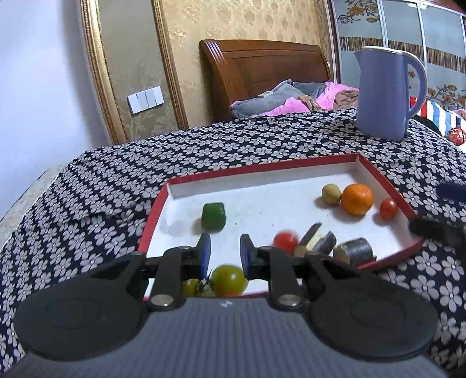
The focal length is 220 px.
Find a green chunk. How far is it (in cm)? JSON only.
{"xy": [213, 215], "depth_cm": 25.7}
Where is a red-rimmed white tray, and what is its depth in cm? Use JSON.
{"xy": [262, 171], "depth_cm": 31.7}
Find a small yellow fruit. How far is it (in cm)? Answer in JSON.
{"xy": [331, 194], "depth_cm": 25.8}
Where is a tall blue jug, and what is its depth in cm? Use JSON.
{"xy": [384, 93], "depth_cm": 38.0}
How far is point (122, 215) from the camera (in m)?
0.31
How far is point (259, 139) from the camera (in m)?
0.49
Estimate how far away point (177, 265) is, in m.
0.08
